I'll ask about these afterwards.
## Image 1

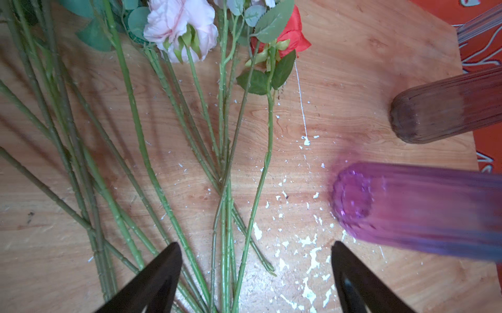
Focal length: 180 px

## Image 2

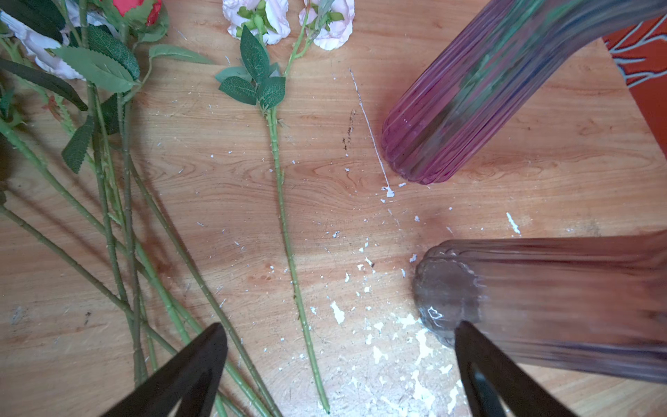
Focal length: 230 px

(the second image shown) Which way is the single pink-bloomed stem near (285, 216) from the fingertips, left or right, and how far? 0.056 metres to the left
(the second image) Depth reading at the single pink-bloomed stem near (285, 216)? Roughly 0.252 metres
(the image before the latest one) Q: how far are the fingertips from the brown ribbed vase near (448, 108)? Roughly 0.390 metres
